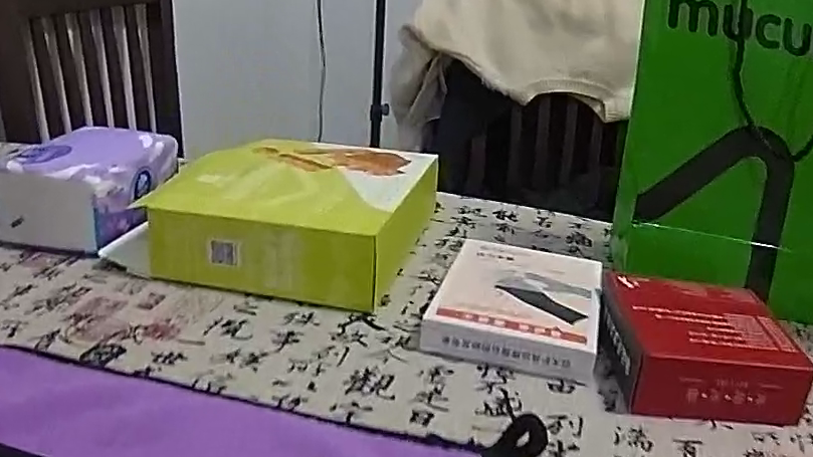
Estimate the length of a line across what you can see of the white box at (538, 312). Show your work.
Real size ≈ 9.5 cm
Edge pixels: (435, 295), (599, 323)
Size in pixels = √((599 − 435)² + (323 − 295)²) = 166 px
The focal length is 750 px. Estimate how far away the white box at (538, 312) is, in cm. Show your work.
Distance = focal length × real size / size in pixels = 750 × 9.5 / 166 = 42.9 cm
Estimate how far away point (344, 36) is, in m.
1.690
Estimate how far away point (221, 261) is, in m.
0.463
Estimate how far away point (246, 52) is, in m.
1.529
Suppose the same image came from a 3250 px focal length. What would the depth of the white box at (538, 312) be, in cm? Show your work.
Distance = focal length × real size / size in pixels = 3250 × 9.5 / 166 = 186.0 cm
